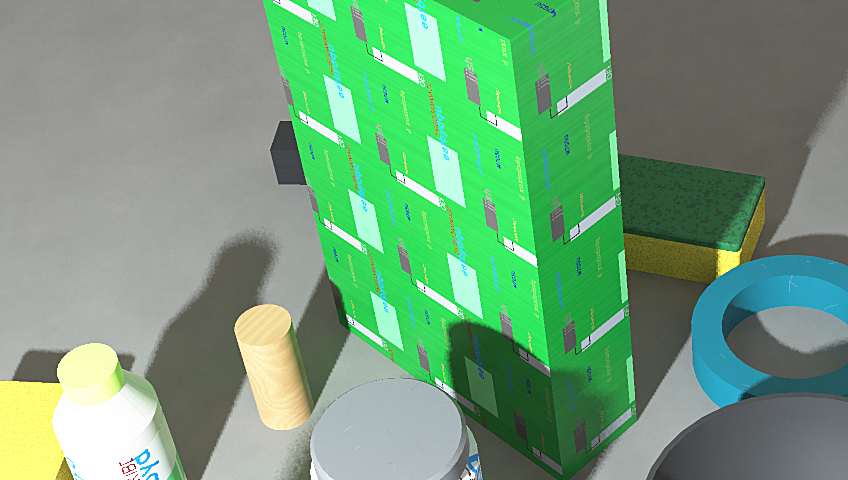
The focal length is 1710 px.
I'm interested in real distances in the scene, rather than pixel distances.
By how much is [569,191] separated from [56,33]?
599mm

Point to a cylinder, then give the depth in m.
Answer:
(274, 366), 0.900 m

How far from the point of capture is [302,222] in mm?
1058

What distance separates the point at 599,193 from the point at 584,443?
6.17 inches

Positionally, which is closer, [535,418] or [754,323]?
[535,418]

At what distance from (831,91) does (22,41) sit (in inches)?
22.69

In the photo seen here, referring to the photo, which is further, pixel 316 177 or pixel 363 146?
pixel 316 177

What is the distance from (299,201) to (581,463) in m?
0.284

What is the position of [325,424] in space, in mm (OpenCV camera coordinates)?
(-44, 82, 757)

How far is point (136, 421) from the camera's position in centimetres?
84.3

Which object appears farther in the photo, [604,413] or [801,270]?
[801,270]

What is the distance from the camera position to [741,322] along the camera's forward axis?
94.7cm

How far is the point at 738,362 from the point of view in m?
0.894

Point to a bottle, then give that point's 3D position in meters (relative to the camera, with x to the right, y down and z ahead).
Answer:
(111, 420), at (-0.153, 0.089, 0.837)

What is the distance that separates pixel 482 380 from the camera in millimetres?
885

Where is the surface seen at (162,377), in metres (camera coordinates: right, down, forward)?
(-0.149, 0.079, 0.976)

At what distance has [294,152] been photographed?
1066 millimetres

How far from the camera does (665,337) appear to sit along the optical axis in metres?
0.947

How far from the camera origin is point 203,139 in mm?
1131
